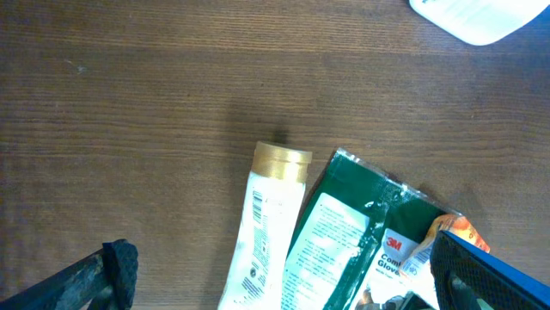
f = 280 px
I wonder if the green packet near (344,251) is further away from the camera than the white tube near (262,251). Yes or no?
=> yes
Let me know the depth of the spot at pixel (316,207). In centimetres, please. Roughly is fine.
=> ~26 cm
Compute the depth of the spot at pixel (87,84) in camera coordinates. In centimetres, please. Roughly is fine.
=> ~26 cm
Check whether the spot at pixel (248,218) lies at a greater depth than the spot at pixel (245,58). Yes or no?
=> no
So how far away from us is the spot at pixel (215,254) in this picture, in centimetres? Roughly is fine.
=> ~27 cm
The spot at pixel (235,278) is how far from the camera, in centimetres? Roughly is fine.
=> ~24 cm
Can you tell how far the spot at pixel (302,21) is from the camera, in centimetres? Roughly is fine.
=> ~26 cm
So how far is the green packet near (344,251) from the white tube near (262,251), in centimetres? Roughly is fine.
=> ~8 cm
